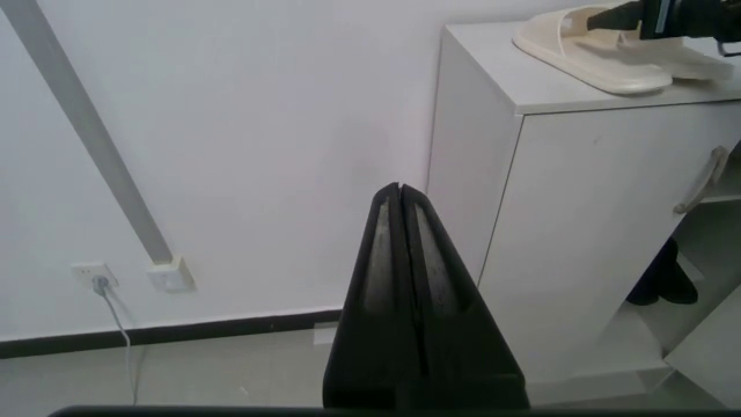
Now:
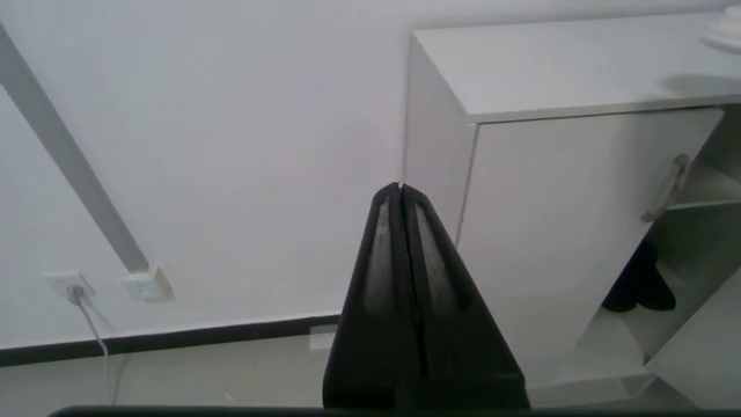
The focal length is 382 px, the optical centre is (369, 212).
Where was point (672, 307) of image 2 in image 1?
[694, 300]
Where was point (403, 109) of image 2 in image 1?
[430, 103]
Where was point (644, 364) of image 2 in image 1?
[662, 358]
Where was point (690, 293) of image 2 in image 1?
[712, 286]
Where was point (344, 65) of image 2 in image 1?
[375, 59]
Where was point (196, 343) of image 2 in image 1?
[215, 335]
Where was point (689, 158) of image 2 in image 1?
[726, 150]
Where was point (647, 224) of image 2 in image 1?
[680, 216]
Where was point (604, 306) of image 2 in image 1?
[629, 300]
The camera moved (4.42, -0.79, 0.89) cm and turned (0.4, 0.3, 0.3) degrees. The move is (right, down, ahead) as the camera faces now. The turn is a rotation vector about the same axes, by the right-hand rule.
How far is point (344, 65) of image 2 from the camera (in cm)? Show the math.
In image 1: (375, 59)
Lens distortion: small
Corrected for the turn = (375, 59) rotated by (-0.4, -0.3, -0.3) degrees = (372, 62)
Disparity in x = 372 - 344 = 28 px
Pixels from centre = 372 - 369 = 3 px
Depth = (focal length * move right - pixels from centre * move ahead) / disparity = (382 * 4.42 - 3 * 0.89) / 28 = (1688.44 - 2.67) / 28 = 1685.77 / 28 = 60.2 cm
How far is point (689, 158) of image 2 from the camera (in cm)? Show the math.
In image 1: (726, 150)
Lens distortion: small
Corrected for the turn = (726, 150) rotated by (-0.4, -0.3, -0.3) degrees = (722, 151)
Disparity in x = 722 - 689 = 33 px
Pixels from centre = 722 - 369 = 353 px
Depth = (focal length * move right - pixels from centre * move ahead) / disparity = (382 * 4.42 - 353 * 0.89) / 33 = (1688.44 - 314.17) / 33 = 1374.27 / 33 = 41.6 cm
